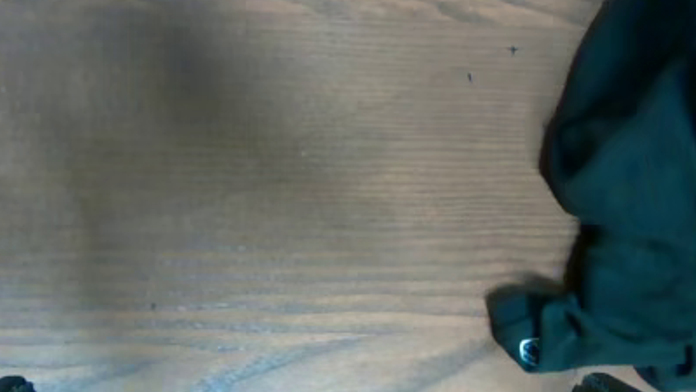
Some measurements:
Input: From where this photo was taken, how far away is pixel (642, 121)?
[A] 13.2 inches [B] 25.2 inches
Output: A
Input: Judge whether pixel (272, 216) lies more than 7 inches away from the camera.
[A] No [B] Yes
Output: B
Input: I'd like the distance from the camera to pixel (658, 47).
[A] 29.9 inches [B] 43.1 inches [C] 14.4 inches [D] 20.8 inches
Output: C
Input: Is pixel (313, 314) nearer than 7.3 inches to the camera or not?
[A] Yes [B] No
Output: B
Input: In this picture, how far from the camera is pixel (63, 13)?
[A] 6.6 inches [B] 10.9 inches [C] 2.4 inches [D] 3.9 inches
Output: B
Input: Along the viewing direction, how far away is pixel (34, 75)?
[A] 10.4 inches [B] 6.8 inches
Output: A
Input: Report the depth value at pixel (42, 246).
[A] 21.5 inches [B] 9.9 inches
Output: B
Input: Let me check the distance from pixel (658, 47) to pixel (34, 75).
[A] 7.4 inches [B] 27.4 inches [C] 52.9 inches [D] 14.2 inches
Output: D
